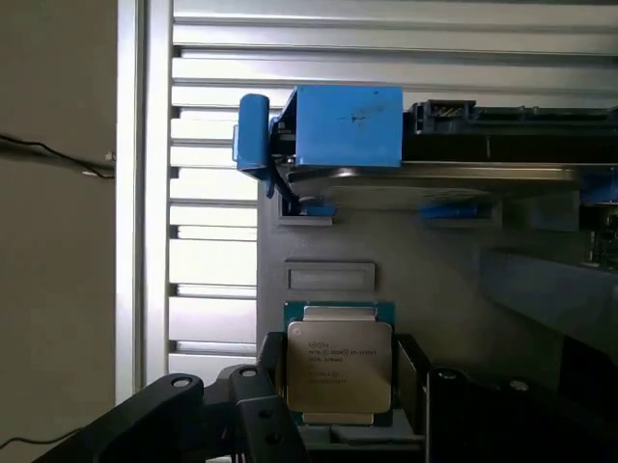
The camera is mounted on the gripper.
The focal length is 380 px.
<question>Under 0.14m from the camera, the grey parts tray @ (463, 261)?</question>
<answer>no</answer>
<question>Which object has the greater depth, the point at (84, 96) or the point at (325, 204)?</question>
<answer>The point at (84, 96) is deeper.</answer>
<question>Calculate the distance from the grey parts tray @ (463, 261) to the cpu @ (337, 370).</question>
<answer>Around 0.139m, point to point.</answer>
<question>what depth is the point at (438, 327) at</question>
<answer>I'd estimate 0.242m.</answer>
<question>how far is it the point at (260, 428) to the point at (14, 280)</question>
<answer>Close to 1.286m.</answer>
